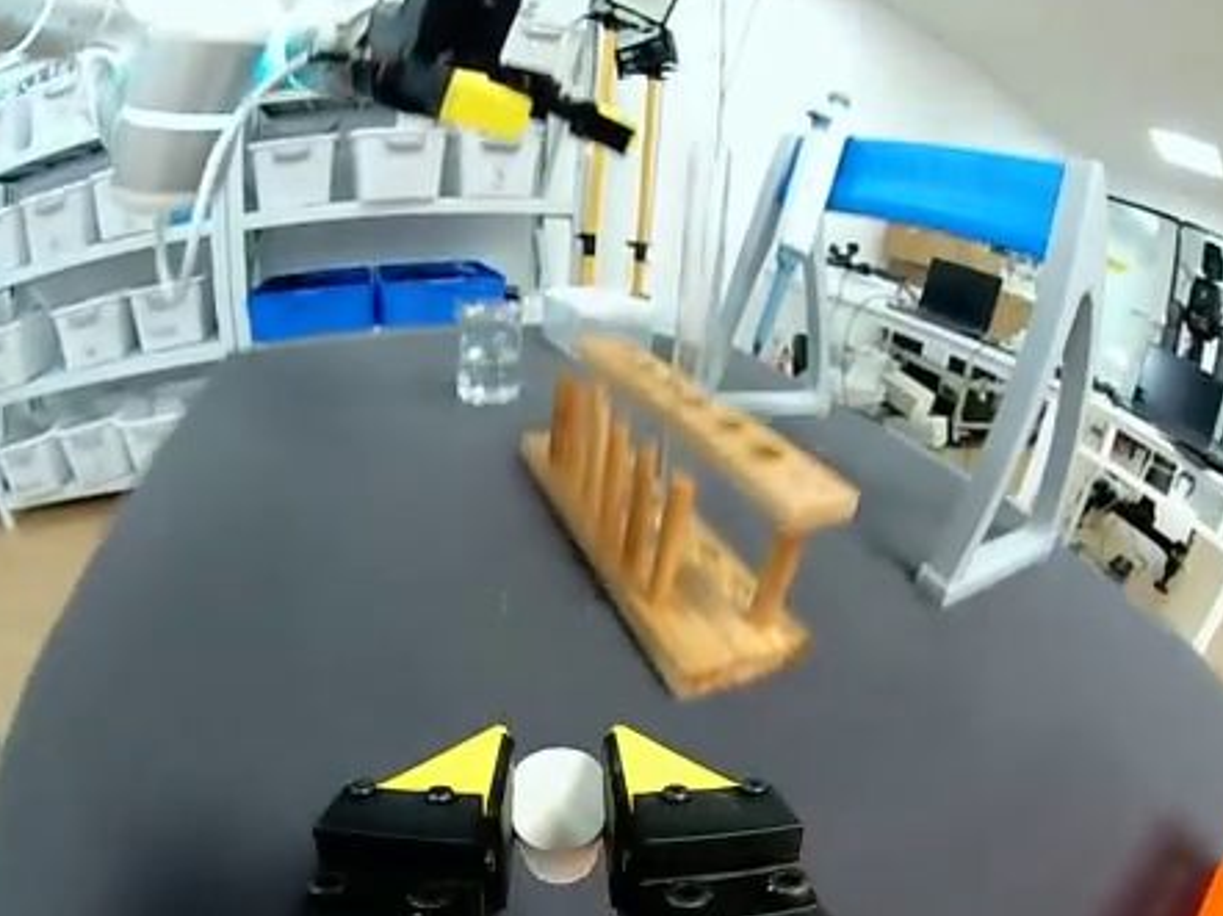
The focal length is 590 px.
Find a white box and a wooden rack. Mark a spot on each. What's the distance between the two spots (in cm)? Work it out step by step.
White box: pixel (399, 164), depth ≈ 147.4 cm
Wooden rack: pixel (712, 624), depth ≈ 24.9 cm
Offset in the image plane ≈ 125.4 cm
Depth offset = 147.4 - 24.9 = 122.5 cm
Straight-line distance = √(offset in the image plane² + depth offset²) = √(125.4² + 122.5²) = 175.3 cm
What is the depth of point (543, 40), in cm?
142.8
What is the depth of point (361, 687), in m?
0.22
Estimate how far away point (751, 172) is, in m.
2.41
